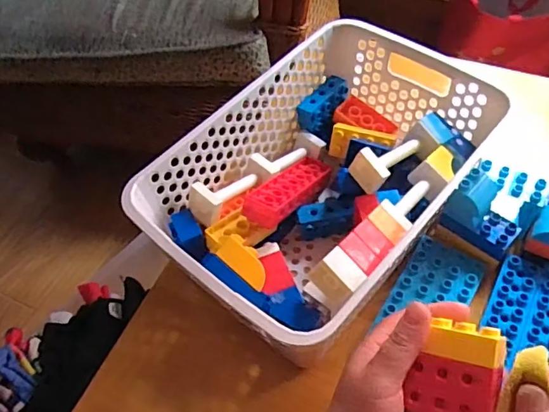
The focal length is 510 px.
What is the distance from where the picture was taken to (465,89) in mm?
475

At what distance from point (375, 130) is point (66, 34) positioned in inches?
23.59

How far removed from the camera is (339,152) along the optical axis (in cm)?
51.9

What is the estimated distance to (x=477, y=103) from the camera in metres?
0.476

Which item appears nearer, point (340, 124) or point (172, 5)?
point (340, 124)

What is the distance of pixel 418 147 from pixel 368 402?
9.67 inches

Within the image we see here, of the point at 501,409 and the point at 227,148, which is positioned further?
the point at 227,148

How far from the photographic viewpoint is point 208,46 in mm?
820

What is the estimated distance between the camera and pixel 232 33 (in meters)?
0.826

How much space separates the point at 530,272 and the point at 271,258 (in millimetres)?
229

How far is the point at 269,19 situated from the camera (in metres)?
0.814

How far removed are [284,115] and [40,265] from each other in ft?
2.486

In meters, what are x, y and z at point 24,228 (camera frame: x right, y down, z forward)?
(-0.552, 0.050, 1.121)

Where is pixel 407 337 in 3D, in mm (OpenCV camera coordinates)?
(87, 86, 333)

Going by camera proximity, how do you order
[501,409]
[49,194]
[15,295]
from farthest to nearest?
[49,194], [15,295], [501,409]

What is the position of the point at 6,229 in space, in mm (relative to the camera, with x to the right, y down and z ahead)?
(-586, 51, 1108)

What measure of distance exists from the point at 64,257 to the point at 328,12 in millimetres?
741

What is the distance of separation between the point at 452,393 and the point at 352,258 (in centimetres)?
11.1

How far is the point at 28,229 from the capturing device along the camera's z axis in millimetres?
1122

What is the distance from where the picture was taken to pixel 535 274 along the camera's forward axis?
1.461ft

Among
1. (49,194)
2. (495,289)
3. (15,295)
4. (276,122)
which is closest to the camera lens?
(495,289)

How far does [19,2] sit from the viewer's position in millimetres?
888

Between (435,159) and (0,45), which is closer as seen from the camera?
(435,159)
